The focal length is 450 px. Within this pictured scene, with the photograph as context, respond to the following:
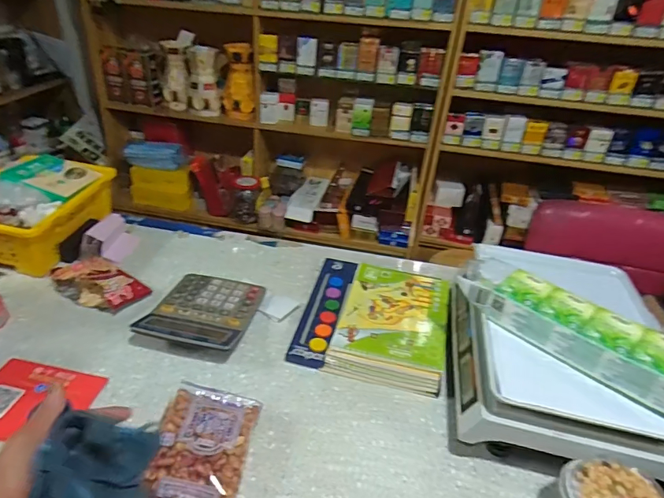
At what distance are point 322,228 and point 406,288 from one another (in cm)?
93.0

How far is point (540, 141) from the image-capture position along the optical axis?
4.884 feet

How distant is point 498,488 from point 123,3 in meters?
1.67

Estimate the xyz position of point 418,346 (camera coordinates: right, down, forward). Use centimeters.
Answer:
(12.9, 14.7, 68.1)

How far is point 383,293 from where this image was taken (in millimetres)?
800

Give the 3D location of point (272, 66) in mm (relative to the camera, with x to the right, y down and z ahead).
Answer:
(-203, -613, 1487)

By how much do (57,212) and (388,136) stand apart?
106.1 centimetres

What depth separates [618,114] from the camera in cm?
141.0

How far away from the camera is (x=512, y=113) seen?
4.793 ft

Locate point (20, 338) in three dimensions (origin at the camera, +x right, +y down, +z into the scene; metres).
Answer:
(-0.492, 0.141, 0.673)

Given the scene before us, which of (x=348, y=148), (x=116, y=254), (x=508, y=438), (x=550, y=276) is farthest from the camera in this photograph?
(x=348, y=148)

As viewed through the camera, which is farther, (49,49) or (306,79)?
(49,49)

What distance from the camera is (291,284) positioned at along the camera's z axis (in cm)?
84.3

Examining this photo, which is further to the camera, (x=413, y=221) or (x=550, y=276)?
(x=413, y=221)

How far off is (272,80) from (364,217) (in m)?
0.58

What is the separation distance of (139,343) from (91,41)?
4.461 ft

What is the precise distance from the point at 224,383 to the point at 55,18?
199.5 cm

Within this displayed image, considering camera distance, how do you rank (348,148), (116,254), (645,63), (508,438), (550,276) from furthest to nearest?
1. (348,148)
2. (645,63)
3. (116,254)
4. (550,276)
5. (508,438)

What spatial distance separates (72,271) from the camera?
0.75m

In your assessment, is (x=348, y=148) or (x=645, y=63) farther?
(x=348, y=148)

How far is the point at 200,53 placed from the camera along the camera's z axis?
5.028 ft

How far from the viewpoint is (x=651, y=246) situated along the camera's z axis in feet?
4.96

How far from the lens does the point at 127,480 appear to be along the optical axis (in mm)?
358
